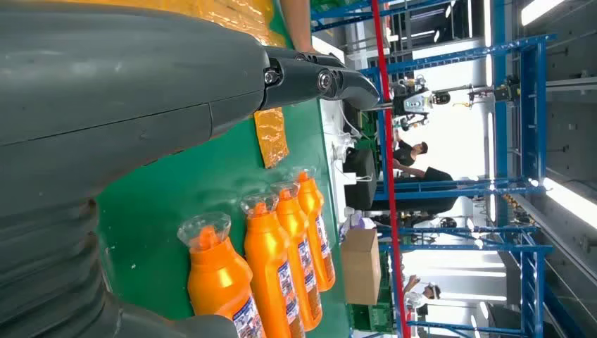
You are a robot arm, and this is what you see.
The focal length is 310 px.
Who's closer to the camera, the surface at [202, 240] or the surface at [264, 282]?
The surface at [202, 240]
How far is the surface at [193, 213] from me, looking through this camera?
40 cm
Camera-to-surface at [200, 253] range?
36 cm
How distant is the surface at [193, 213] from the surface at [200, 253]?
6 cm
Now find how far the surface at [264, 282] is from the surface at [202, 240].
16 cm
